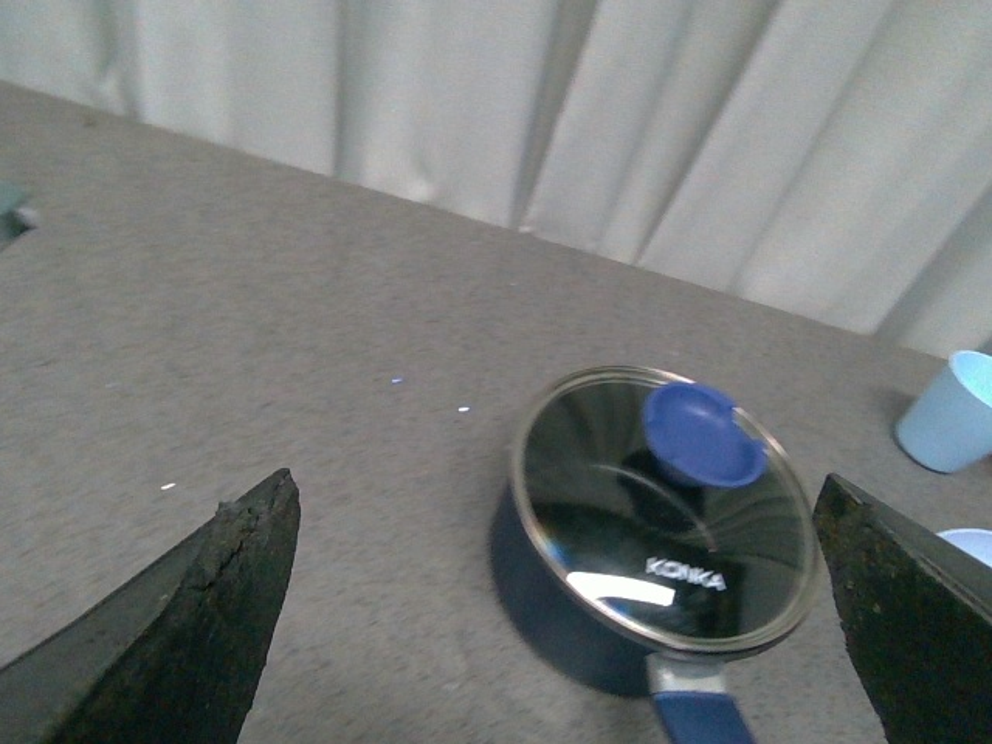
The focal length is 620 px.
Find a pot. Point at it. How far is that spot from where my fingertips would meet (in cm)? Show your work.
Where the fingertips would meet: at (557, 494), depth ≈ 10.2 cm
Pot: at (642, 580), depth ≈ 27.5 cm
Ahead = object depth - fingertip depth = 27.5 - 10.2 = 17.3 cm
Right of the fingertips ≈ 5.5 cm
Down from the fingertips ≈ 7.0 cm
Total distance = √(ahead² + right² + down²) = √(17.3² + 5.5² + 7.0²) = 19.5 cm
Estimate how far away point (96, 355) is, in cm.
40.7
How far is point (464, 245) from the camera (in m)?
0.59
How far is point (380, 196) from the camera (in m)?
0.62
